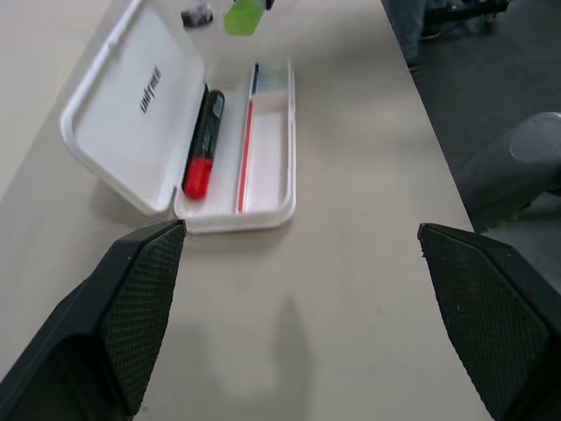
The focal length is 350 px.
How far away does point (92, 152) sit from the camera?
0.18 metres

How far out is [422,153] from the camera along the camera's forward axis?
0.24 m

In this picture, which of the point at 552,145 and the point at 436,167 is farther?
the point at 552,145

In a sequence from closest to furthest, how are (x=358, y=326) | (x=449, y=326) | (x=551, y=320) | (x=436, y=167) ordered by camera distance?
(x=551, y=320) < (x=449, y=326) < (x=358, y=326) < (x=436, y=167)

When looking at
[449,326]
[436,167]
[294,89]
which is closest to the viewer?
[449,326]

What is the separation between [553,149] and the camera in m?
0.35

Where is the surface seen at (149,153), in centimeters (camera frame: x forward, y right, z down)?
(22.4, -8.5, -3.9)

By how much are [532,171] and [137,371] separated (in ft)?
1.42

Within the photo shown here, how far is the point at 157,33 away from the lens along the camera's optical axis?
10.22 inches

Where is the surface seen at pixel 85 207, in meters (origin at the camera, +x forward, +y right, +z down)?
(0.277, -0.157, -0.004)

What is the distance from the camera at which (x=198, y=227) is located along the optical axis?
232mm

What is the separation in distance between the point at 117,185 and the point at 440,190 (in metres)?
0.20

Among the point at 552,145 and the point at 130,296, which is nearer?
the point at 130,296

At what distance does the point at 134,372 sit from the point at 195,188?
0.578 feet

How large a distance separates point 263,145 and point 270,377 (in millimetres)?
169

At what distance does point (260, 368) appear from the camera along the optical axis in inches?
6.83

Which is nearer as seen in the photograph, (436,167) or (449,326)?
(449,326)

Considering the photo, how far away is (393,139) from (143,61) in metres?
0.19

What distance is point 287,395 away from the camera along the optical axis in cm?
16.3

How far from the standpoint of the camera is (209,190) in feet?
0.83

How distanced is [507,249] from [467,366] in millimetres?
28

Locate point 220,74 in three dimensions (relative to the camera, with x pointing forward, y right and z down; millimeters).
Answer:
(341, -59, -137)

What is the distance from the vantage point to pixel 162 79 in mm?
255
